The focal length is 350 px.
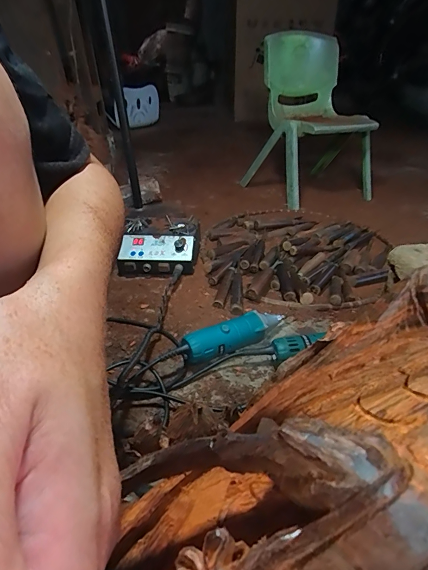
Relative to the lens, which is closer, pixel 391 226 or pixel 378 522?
pixel 378 522

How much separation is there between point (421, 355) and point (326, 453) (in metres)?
0.062

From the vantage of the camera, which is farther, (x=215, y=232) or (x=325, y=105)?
(x=325, y=105)

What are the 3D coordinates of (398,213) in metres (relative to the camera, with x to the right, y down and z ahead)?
(0.664, -0.257, 1.278)

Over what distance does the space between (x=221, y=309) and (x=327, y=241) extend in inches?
16.48

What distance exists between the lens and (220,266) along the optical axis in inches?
33.75

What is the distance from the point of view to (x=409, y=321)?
123 millimetres

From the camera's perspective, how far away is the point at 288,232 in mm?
1002

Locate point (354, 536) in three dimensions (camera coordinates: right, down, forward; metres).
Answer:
(0.032, 0.057, 0.080)

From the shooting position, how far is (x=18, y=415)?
0.090 m

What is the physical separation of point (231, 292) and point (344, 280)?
0.871ft

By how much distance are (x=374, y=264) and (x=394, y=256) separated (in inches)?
23.20

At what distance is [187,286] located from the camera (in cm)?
83.3

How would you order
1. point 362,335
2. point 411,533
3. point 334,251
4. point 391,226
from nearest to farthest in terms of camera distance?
point 411,533, point 362,335, point 334,251, point 391,226

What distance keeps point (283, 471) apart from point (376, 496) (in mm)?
26

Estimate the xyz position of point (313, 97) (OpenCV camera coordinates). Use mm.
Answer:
(380, -718, 1361)

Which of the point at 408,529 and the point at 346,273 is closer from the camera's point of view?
the point at 408,529

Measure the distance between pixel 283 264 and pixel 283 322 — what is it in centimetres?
16.8

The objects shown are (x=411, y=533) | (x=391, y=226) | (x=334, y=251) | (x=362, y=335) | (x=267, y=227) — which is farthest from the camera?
(x=391, y=226)

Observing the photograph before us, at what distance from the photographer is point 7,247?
0.632 ft

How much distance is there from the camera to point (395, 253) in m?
0.320

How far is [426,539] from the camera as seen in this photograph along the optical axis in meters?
0.073

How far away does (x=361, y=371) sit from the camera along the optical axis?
0.135 metres
